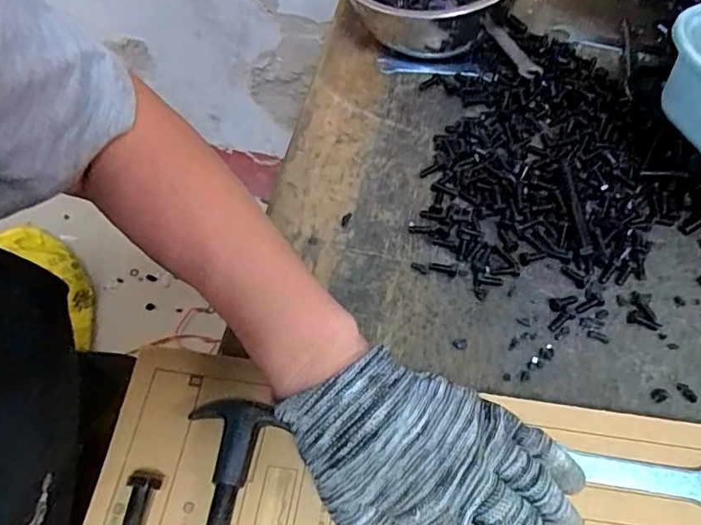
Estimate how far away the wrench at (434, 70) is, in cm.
48.1
